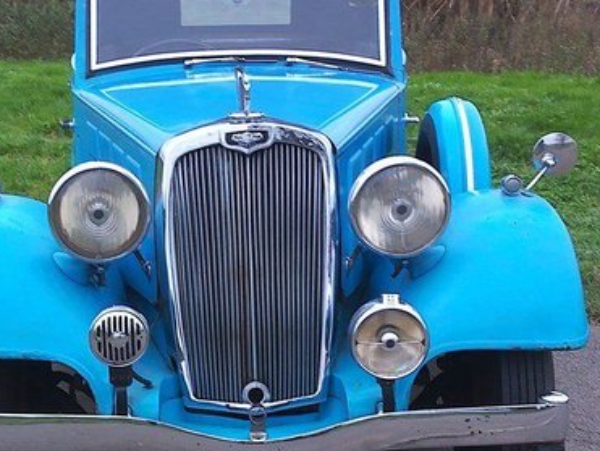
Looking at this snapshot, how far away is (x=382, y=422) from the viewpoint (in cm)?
328

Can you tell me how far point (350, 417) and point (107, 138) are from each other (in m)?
1.56

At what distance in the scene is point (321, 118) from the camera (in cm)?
426

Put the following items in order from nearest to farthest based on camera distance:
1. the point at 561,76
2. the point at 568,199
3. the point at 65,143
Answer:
the point at 568,199, the point at 65,143, the point at 561,76

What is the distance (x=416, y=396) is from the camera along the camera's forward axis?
13.5 ft

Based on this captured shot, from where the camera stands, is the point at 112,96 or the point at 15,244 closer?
the point at 15,244

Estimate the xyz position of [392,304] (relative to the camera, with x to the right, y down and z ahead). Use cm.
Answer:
(27, 23, 345)

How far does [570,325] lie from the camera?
3.60m

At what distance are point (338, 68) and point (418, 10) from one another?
13504 millimetres

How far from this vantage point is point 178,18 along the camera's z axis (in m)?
4.98

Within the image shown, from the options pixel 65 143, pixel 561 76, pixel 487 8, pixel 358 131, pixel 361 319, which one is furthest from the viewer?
pixel 487 8

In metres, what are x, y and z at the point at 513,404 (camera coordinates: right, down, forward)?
(0.63, 0.53, 3.53)

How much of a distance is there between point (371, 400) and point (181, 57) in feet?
6.19

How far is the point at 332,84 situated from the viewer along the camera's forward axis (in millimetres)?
4620

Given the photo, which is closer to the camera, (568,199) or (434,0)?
(568,199)

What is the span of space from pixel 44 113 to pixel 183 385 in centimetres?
813

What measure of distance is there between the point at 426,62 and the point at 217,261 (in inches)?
436

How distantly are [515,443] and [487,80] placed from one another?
8.87 metres

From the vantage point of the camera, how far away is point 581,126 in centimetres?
940

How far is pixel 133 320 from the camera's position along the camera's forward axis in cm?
341

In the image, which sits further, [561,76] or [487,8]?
[487,8]

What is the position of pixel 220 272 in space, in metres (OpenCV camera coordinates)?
(-0.24, 0.14, 3.59)

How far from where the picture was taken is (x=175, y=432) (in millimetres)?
3267
